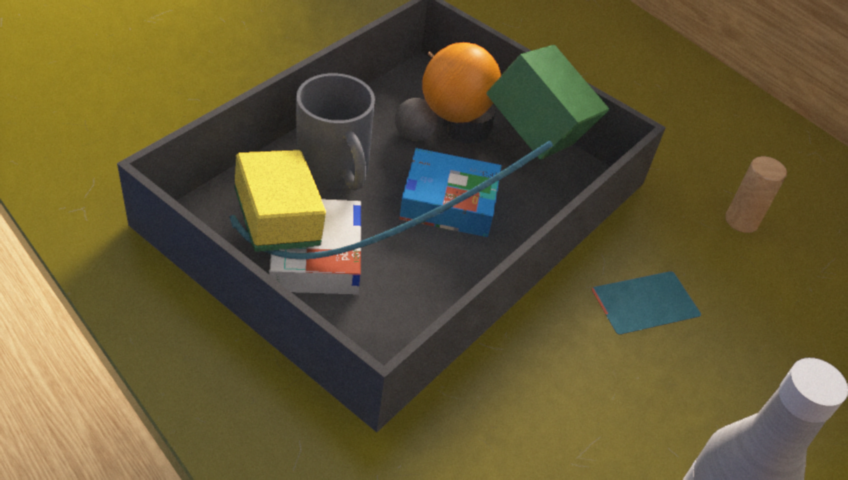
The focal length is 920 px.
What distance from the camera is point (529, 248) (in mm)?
747

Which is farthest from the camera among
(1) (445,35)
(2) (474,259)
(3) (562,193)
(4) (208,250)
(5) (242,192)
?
(1) (445,35)

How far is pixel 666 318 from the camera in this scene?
811 millimetres

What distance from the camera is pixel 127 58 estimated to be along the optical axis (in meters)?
0.973

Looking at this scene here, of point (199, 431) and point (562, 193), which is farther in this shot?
point (562, 193)

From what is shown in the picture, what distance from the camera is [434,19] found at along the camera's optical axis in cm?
99.3

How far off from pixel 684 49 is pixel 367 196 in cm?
47.2

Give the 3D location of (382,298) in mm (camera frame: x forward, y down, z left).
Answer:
(788, 50, 36)

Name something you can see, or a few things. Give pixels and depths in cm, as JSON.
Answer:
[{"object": "block", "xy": [546, 100], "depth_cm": 83.4}, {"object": "sponge", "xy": [279, 200], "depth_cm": 75.2}]

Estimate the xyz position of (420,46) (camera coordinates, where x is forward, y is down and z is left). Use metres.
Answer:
(1.027, -0.216, 0.004)

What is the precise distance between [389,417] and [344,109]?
0.321m

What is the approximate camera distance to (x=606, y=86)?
103.4cm

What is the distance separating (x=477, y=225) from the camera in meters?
0.841

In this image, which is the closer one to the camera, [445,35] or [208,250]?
[208,250]

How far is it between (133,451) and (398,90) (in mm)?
846

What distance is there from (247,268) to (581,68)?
51.9 centimetres

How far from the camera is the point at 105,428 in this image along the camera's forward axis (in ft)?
4.977

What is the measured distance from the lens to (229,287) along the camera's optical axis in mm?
742
